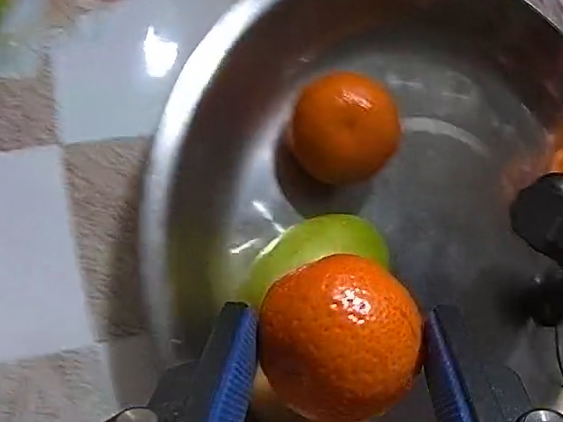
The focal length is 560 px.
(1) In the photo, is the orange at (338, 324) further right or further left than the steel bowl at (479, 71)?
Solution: Left
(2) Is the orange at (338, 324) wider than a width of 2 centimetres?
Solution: Yep
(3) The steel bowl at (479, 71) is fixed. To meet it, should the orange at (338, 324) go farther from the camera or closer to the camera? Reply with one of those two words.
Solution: Farther
